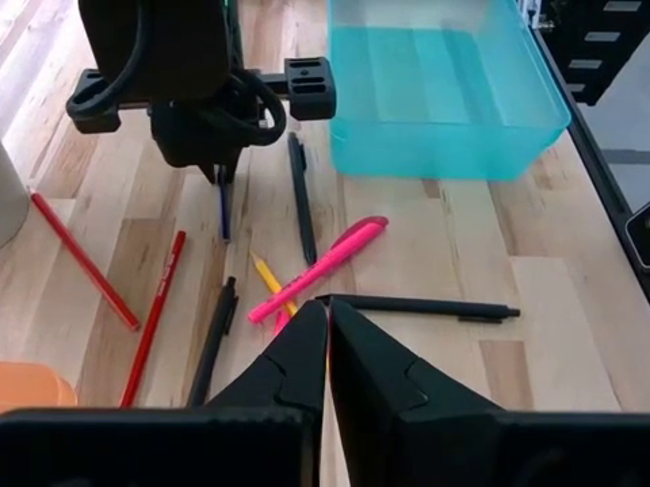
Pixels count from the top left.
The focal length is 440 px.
[request] Please estimate how far the spot at 360,149 lies from the pink pen seen at 317,268.
[reply] 10.7 centimeters.
[request] Please estimate how far the yellow pencil seen at 268,282 lies from the spot at 469,287.
[reply] 15.0 centimeters.
[request] Please estimate how far the spot at 596,375 lies from the spot at 454,158.
[reply] 18.7 centimeters.
[request] Please estimate how far the spot at 113,263 lies from the spot at 122,386.
[reply] 9.7 centimeters.
[request] between the spot at 122,386 and the pink pen seen at 317,268 which is further from camera
[reply] The pink pen seen at 317,268.
